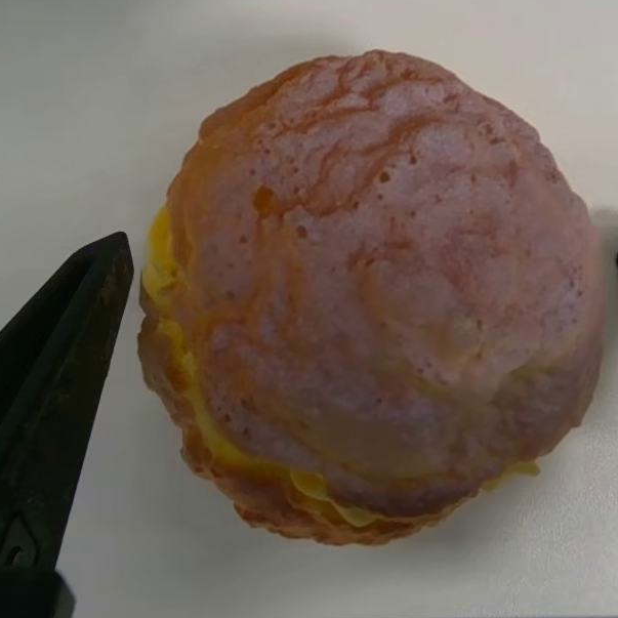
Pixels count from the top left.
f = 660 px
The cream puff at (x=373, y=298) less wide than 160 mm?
Yes.
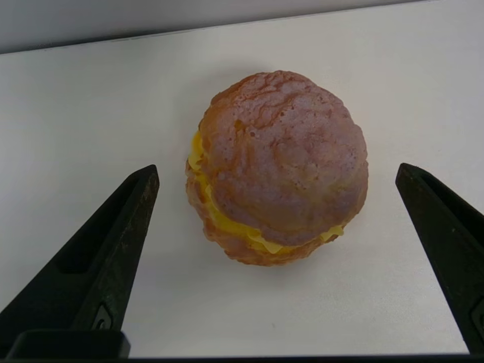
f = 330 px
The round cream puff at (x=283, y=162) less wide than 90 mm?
Yes.
